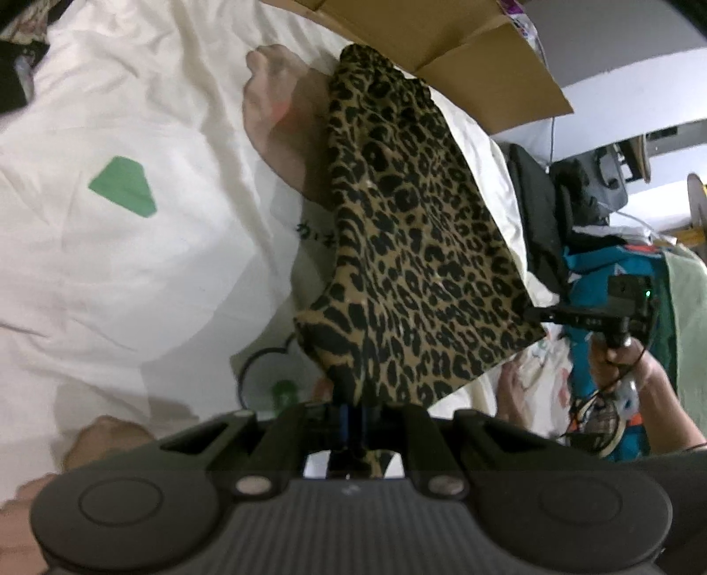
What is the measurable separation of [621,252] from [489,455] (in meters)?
0.743

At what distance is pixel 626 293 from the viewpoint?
316 millimetres

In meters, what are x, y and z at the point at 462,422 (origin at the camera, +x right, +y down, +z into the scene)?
(0.031, 0.032, 0.082)

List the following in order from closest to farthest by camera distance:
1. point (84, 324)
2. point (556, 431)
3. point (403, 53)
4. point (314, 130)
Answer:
1. point (84, 324)
2. point (314, 130)
3. point (403, 53)
4. point (556, 431)

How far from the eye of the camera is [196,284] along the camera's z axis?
0.209 meters

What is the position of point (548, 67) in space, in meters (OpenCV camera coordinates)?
(0.388, -0.472, 0.415)

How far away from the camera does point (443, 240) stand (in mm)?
349

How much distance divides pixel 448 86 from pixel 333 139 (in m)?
0.381

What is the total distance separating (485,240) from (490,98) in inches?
12.73

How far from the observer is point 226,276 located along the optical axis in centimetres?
22.3

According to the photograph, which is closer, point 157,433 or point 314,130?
point 157,433

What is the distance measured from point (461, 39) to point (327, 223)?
41.7 cm

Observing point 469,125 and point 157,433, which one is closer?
point 157,433

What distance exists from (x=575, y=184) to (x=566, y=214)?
0.099 meters

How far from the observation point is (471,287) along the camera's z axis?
36.0cm

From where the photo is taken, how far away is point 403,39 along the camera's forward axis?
392 millimetres

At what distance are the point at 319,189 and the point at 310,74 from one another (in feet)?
0.503

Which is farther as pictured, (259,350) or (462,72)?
(462,72)

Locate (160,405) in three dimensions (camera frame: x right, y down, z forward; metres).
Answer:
(-0.122, 0.063, 0.177)

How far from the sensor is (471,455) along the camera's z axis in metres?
0.071

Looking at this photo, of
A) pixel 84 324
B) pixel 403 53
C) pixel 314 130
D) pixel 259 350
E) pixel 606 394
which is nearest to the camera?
pixel 84 324

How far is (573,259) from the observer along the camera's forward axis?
2.089ft

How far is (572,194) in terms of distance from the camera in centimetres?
66.2
